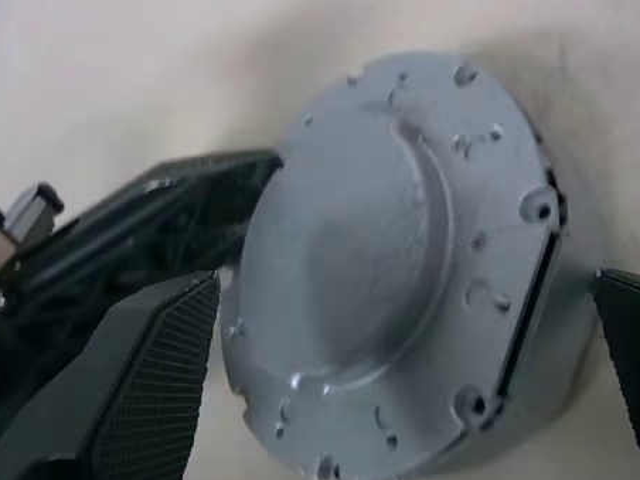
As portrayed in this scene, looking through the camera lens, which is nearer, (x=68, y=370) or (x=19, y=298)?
(x=68, y=370)

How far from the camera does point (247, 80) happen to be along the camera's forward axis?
22.9 centimetres

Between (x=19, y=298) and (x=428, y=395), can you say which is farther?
(x=19, y=298)

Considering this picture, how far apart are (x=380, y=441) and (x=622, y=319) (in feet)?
0.149

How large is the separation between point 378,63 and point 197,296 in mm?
73

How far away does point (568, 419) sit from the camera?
4.31 inches

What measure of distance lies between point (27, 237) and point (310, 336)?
0.089m

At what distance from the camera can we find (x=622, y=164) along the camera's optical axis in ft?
0.387

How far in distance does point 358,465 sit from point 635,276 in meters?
0.057

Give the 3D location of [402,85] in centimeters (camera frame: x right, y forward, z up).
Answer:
(1.9, 12.4, 3.4)

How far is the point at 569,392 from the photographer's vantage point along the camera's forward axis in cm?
11.1

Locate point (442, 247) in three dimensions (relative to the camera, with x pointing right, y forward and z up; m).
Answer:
(0.022, 0.101, -0.001)

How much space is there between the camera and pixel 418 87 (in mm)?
118

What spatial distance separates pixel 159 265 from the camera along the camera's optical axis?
143mm

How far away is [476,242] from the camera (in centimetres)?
9.5

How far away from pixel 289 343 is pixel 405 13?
4.23 inches

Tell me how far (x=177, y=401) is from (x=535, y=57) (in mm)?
117

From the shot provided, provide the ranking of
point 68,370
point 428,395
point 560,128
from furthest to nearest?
point 560,128
point 428,395
point 68,370

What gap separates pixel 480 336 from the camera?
9.0cm

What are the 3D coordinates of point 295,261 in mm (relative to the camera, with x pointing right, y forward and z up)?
(-5, 126, -5)

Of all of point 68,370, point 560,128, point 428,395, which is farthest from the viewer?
point 560,128

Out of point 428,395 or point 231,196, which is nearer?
point 428,395

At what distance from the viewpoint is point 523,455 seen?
0.115 m
